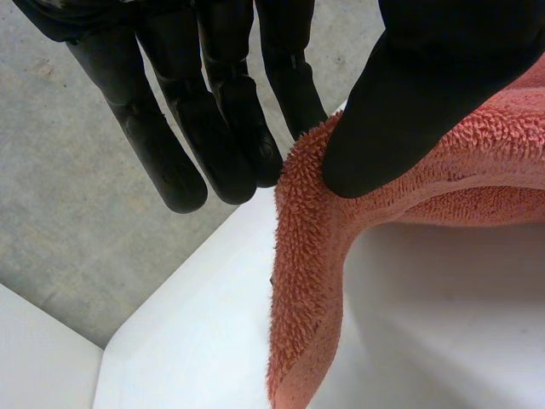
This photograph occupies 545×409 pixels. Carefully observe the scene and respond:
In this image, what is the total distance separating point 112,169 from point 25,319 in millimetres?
290

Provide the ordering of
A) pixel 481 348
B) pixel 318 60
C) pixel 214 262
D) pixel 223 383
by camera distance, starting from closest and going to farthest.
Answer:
pixel 481 348, pixel 223 383, pixel 214 262, pixel 318 60

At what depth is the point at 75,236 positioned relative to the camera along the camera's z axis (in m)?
0.61

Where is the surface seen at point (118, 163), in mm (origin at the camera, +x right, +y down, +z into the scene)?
(-288, -82, 620)

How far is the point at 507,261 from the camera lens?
0.733 ft

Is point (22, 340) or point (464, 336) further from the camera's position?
point (22, 340)

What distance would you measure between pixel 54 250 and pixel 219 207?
0.31 metres

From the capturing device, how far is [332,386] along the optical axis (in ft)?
0.80

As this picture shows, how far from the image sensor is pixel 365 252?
1.064 ft

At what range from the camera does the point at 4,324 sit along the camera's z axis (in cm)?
51.1

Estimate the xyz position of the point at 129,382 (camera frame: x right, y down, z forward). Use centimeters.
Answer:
(-20.4, 24.9, 47.2)

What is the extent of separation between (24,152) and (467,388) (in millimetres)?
683

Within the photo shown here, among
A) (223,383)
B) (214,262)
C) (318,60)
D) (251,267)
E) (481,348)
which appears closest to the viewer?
(481,348)

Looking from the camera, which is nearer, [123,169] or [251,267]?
[251,267]

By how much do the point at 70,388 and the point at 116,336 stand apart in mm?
140

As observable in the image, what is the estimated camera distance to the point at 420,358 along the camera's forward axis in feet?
0.71

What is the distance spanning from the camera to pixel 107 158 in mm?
612

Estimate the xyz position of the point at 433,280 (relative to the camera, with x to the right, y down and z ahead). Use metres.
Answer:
(0.121, 0.055, 0.250)

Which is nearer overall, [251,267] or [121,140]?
[251,267]

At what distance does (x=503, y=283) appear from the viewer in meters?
0.21

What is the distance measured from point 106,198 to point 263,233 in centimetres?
31.9

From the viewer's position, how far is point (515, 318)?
19.6 cm

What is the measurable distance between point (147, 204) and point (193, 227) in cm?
10.2
